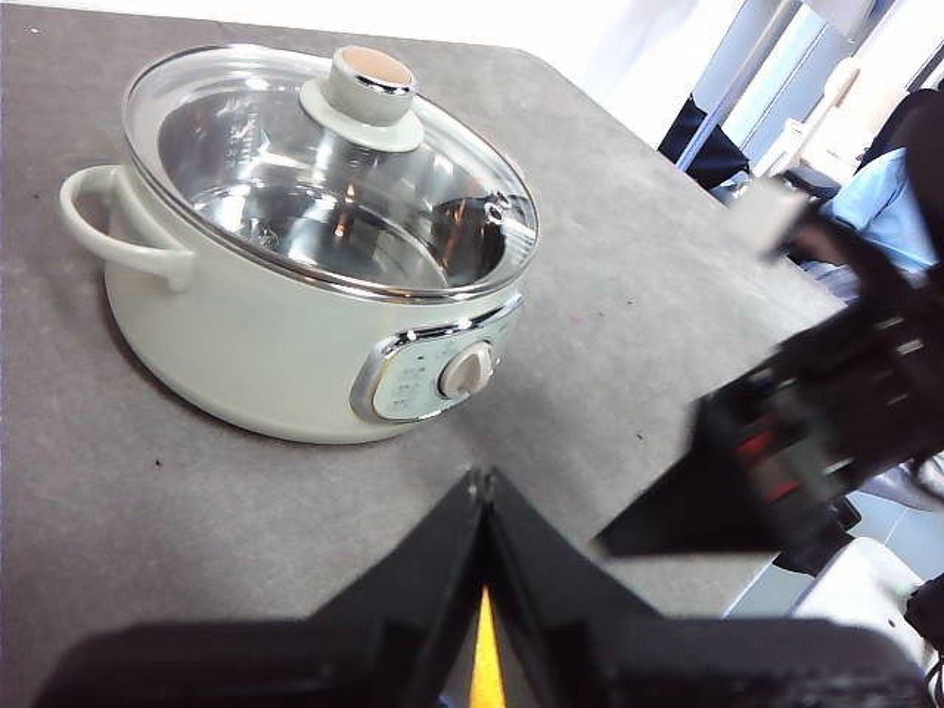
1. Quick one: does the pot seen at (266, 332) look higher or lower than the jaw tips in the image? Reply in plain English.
The pot seen at (266, 332) is higher in the image.
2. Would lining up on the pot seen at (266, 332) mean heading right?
Nope
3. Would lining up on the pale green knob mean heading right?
Nope
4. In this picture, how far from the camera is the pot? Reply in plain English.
12.9 inches.
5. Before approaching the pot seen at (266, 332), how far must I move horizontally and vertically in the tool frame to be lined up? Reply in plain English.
The gripper should go 4.2 inches left and 1.3 inches down.
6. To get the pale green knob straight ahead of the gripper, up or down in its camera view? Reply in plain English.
Up, in the image.
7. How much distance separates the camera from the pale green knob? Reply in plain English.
I'd say 13.6 inches.
